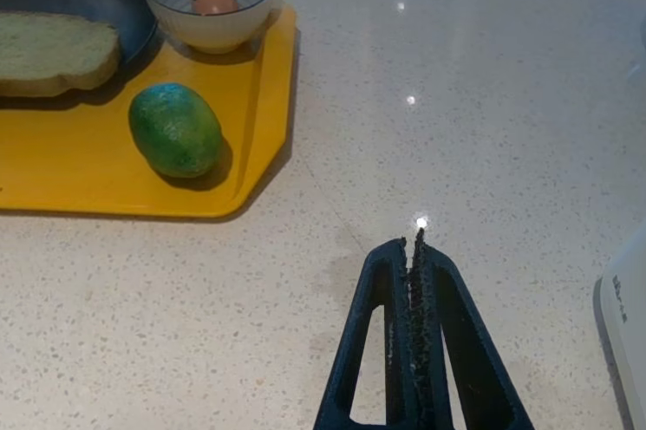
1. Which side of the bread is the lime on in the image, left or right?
Right
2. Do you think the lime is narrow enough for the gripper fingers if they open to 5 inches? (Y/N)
Y
